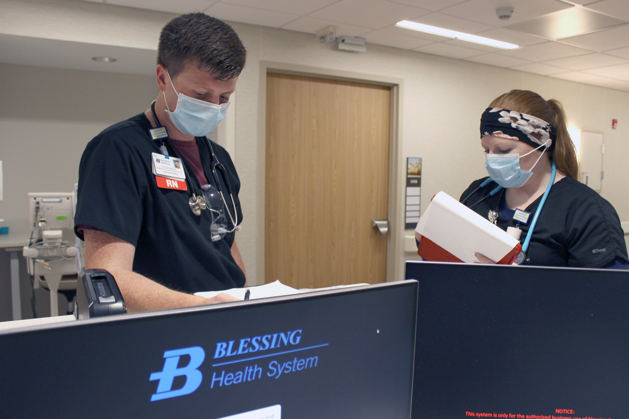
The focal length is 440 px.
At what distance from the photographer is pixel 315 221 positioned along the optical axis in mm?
3966

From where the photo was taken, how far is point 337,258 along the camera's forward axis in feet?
13.4

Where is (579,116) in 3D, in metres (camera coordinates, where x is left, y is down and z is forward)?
(-3.40, -1.20, 5.58)

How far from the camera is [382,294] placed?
23.3 inches

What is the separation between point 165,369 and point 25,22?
10.6 feet

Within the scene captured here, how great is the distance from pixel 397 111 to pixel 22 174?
343 cm

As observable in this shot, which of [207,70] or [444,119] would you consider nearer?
[207,70]

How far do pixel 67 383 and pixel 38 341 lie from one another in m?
0.05

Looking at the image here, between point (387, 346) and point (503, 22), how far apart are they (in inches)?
137

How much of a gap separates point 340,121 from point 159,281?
3.04 meters

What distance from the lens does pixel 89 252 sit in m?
1.09

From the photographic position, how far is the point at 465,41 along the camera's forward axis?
387cm

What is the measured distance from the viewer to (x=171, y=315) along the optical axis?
450 mm

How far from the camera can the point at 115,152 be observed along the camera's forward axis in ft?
3.71

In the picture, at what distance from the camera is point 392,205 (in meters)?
4.23

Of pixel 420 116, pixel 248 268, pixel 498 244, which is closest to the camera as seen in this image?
pixel 498 244

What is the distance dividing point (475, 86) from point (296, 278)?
2776mm

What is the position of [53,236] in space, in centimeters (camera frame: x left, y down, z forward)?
(192, 20, 328)

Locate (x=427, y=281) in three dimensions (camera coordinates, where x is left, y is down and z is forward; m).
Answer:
(-0.18, 0.12, 0.71)

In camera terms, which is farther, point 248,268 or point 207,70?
point 248,268

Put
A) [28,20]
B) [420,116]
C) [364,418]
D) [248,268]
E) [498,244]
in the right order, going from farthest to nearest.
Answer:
[420,116] → [248,268] → [28,20] → [498,244] → [364,418]

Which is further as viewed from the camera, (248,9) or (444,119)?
(444,119)

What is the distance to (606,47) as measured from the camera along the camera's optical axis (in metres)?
4.01
